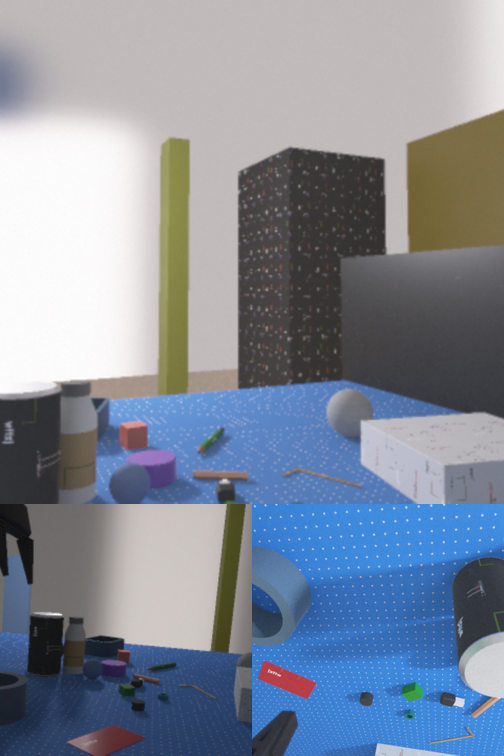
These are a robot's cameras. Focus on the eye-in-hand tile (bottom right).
Input: Compute the lateral displacement of the cap from the center of the fingertips. Reply in plain English.
Output: 2.1 inches left.
Input: Do I correct left or right to get aligned with the plug? Reply in plain English.
Output: Should be right.
Input: To reach the can at pixel x=499, y=631, how far do I go left or right, up or down, forward or back? Reply in plain English.
Output: Looks like 2.5 inches right, 0.6 inches up and 2.3 inches forward.
Input: In the photo, does the driver bit appear to the left of the hand? Answer yes or no.
Output: No.
Input: remaining end effector advance to the driver bit? Reply in plain English.
Output: It's 8.7 inches.
